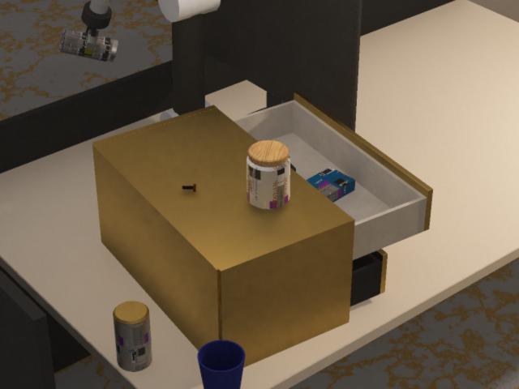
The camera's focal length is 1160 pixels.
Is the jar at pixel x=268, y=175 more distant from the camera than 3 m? No
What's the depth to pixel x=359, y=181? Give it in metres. 2.44
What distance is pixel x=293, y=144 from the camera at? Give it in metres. 2.57
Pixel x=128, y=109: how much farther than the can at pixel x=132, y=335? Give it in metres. 0.78
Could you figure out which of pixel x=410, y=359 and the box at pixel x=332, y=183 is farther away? pixel x=410, y=359
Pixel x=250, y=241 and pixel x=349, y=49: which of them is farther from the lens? pixel x=349, y=49
